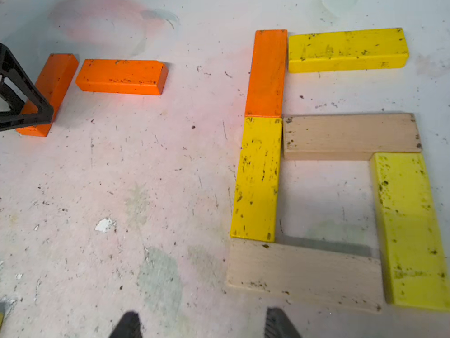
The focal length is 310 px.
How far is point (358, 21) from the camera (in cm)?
28.4
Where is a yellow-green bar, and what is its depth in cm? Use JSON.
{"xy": [255, 210], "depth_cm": 21.0}
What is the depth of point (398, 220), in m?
0.190
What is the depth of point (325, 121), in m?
0.229
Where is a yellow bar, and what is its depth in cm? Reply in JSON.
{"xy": [417, 286], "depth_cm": 17.2}
